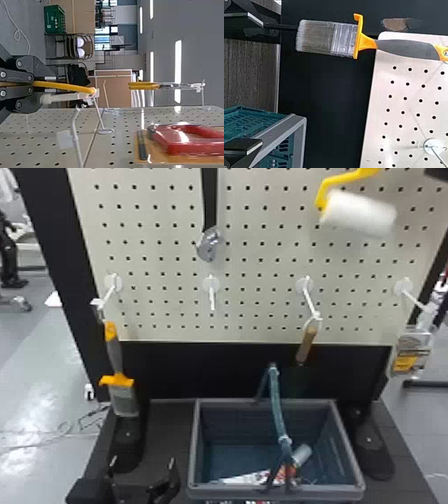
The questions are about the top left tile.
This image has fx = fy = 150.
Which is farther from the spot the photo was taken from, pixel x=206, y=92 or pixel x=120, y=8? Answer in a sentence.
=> Comparing pixel x=120, y=8 and pixel x=206, y=92, the more distant object is pixel x=120, y=8.
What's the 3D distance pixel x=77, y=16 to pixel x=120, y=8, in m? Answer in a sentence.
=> A straight line from pixel x=77, y=16 to pixel x=120, y=8 would be 2.20 m long.
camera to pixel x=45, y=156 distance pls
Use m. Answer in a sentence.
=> Pixel x=45, y=156 lies at roughly 0.25 m from the camera.
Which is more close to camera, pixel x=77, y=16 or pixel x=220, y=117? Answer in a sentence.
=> Comparing how far pixel x=77, y=16 and pixel x=220, y=117 are from the camera, the nearer is pixel x=220, y=117.
